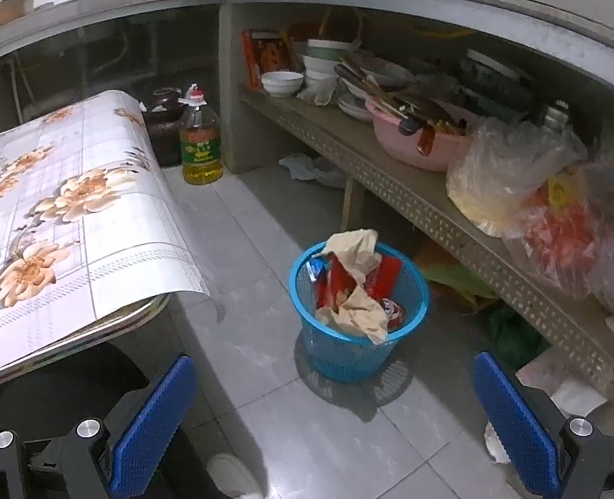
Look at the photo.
Relative to the camera, is the spot at (77, 100) farther off than the spot at (567, 9)?
=> yep
Tell me the distance from the viewpoint to the spot at (477, 296).
=> around 0.716 meters
Camera distance of the spot at (255, 362)?
=> around 0.700 meters
Quick one: how much further out is the spot at (368, 65) than the spot at (344, 324)?
=> around 0.280 meters
At what distance from the camera does the spot at (169, 96) appear?
=> around 1.167 meters
